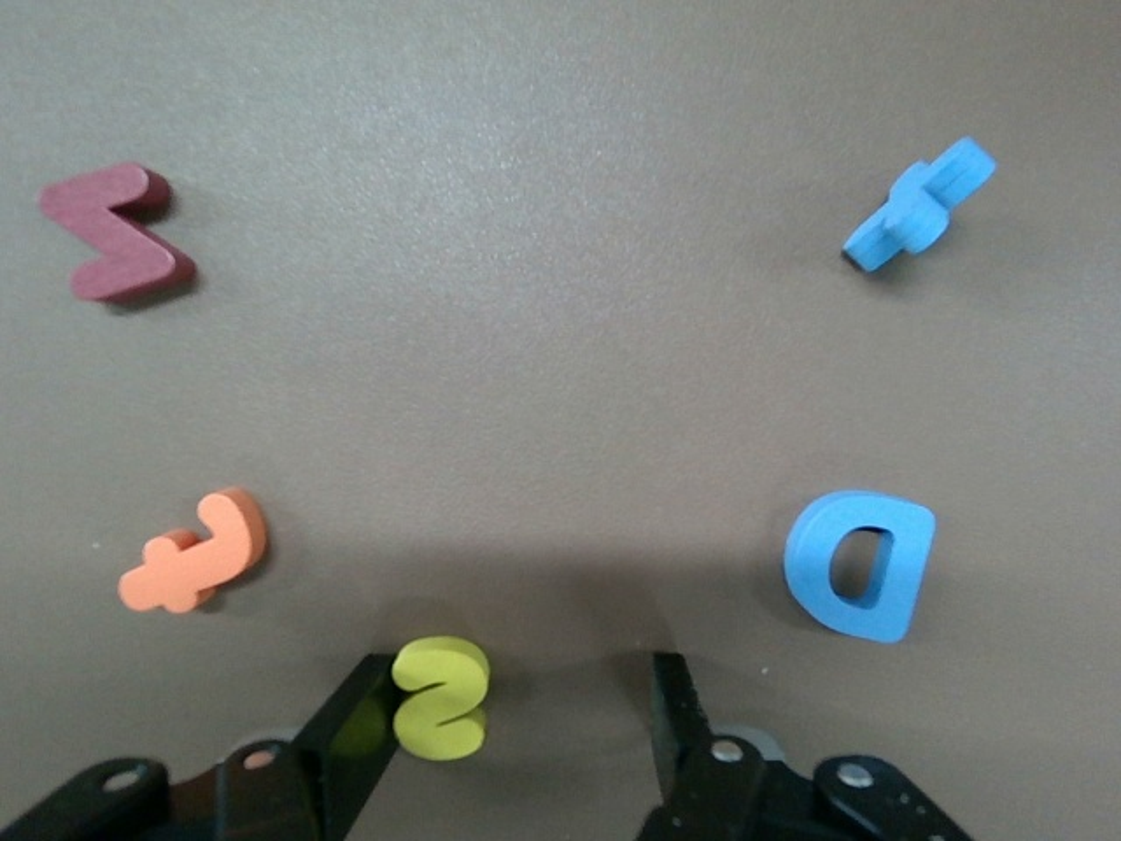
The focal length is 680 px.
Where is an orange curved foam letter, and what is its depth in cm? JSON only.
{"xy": [181, 570], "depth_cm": 14.2}
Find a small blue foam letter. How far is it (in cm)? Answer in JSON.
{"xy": [881, 614], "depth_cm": 14.5}
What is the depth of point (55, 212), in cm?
13.5
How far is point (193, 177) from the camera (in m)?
0.143
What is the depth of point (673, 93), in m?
0.145
